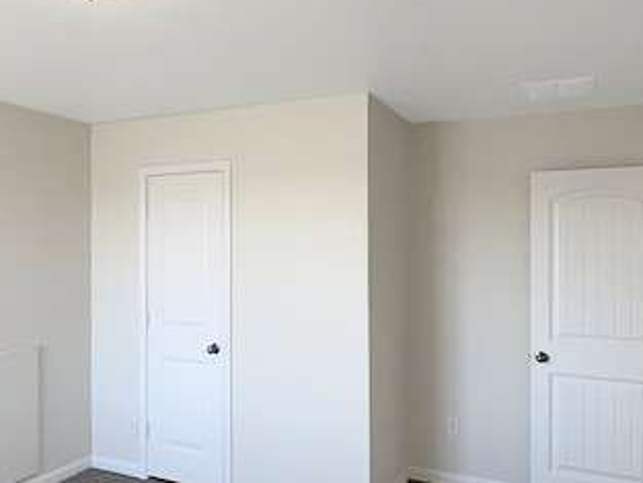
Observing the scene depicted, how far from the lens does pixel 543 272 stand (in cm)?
362

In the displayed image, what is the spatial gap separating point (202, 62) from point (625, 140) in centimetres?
248

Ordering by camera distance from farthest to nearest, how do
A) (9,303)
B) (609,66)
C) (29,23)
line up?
(9,303) > (609,66) > (29,23)

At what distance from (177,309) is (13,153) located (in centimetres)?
136

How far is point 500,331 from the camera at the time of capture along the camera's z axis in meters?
3.82

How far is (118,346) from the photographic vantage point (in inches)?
161

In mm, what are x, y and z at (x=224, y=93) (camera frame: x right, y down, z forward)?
(-538, -798, 3430)

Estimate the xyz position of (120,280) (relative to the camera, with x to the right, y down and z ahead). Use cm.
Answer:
(-140, 29, 412)

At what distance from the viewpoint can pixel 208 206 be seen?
12.6ft

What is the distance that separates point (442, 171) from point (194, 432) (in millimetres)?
2389

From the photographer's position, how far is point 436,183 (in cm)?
406

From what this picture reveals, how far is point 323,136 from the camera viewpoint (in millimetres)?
3465

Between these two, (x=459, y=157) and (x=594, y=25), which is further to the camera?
(x=459, y=157)

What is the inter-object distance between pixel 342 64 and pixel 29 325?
250 cm

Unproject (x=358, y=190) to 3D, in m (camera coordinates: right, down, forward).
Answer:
(0.20, -0.27, 3.36)

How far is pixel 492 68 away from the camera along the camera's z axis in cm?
295

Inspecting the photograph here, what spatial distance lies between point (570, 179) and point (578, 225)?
27cm

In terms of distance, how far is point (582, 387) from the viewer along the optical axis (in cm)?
350

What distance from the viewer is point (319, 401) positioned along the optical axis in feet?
11.1

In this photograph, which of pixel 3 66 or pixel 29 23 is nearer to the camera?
pixel 29 23

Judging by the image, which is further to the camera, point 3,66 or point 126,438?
point 126,438

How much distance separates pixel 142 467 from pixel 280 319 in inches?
60.0

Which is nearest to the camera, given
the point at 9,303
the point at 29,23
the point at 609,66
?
the point at 29,23
